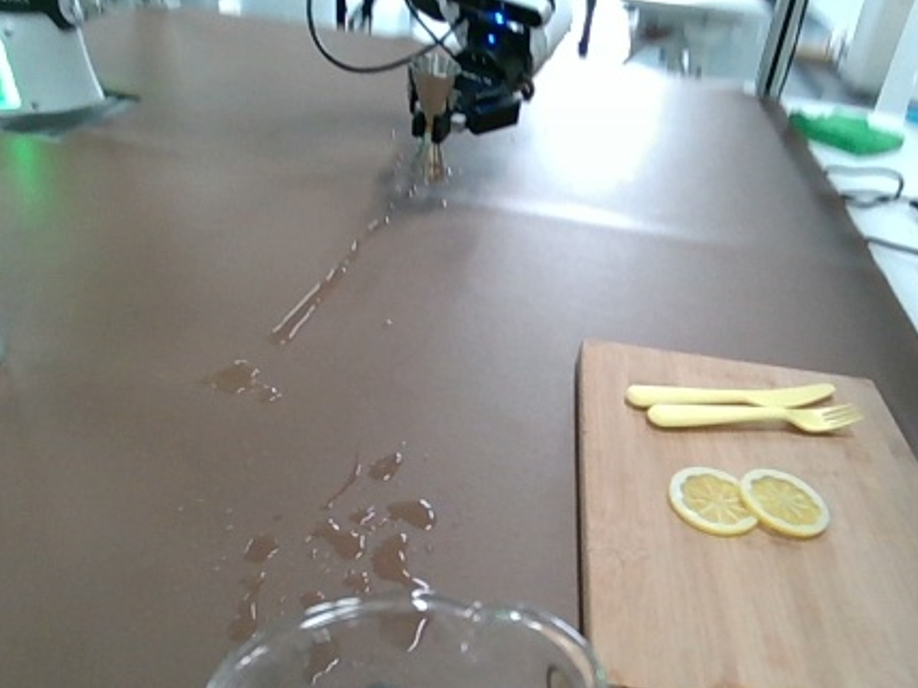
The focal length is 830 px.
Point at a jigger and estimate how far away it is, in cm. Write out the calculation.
Pixel: (436, 67)
Endpoints: (434, 50), (434, 181)
Size in pixels = 181 - 50 = 131 px
True size: about 14.5 cm
Depth = focal length * true size / size in pixels = 830 * 14.5 / 131 = 91.9 cm
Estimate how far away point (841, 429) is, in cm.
60.1
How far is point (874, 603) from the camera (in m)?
0.462
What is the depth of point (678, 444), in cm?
56.0
